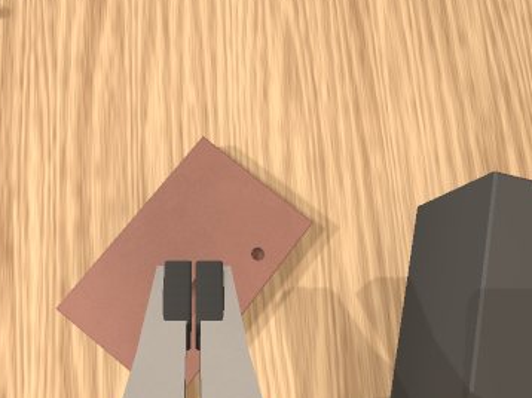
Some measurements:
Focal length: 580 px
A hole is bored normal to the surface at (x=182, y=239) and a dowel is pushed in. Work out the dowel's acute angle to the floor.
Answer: ~90°
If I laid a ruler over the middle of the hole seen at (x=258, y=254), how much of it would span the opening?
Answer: ~5 mm
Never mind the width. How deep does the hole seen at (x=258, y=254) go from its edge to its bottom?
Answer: ~6 mm
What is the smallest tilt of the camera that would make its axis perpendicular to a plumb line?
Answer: ~75°
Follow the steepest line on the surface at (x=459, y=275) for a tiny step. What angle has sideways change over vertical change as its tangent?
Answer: ~0°
